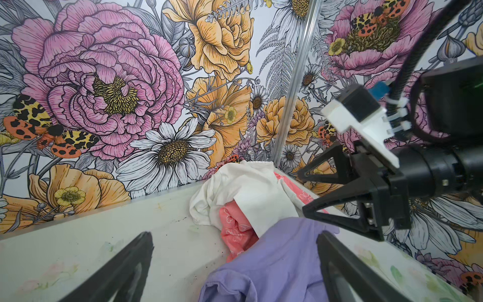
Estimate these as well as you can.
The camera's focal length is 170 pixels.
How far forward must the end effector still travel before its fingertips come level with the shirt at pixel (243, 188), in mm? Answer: 273 millimeters
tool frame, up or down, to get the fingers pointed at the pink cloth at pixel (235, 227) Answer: down
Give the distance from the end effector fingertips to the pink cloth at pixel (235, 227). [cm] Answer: 37.1 centimeters
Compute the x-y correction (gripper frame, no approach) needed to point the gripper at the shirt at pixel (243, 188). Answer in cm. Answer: right 2.3 centimeters / down 19.2 centimeters
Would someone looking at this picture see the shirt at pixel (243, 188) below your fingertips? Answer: no
